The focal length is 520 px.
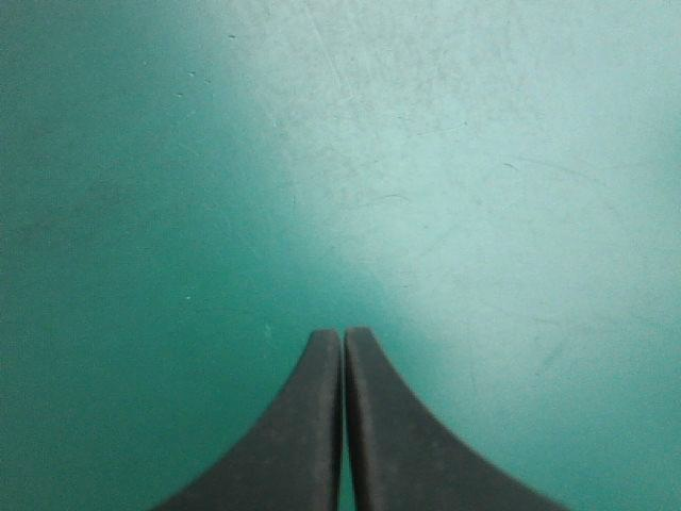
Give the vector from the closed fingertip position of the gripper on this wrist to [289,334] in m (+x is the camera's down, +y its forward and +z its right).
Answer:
(0.022, 0.149, -0.025)

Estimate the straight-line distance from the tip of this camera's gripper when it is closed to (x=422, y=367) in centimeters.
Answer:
15.4

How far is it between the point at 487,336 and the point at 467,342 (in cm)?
1.0

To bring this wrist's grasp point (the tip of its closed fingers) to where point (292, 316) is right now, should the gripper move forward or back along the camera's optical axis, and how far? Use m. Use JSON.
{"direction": "forward", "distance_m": 0.150}

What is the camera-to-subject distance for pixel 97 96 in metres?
0.29

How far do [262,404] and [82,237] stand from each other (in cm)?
12.9

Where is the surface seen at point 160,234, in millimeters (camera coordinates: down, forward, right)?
(3, 279, -93)

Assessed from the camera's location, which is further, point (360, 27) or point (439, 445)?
point (360, 27)

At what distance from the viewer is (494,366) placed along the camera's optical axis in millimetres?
261

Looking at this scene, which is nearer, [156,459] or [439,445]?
[439,445]

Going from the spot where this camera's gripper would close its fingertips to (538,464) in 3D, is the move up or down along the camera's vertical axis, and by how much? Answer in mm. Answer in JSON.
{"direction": "down", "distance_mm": 82}

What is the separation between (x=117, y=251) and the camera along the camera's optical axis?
0.28 m

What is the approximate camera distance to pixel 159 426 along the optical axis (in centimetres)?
26.8

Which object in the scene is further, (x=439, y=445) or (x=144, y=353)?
(x=144, y=353)

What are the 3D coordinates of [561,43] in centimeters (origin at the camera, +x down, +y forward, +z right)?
(-9.7, 27.7, 11.7)

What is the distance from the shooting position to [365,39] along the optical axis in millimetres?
283

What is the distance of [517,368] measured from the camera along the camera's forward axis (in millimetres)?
261

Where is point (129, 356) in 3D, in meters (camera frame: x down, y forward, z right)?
(0.065, 0.273, -0.107)

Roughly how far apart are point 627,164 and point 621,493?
15.9 centimetres

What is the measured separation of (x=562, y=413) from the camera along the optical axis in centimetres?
25.7

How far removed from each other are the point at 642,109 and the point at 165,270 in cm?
25.9

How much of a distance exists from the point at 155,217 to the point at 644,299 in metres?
0.25

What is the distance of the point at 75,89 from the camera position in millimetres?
291

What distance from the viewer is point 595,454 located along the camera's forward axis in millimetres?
254

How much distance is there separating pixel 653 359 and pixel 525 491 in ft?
0.79
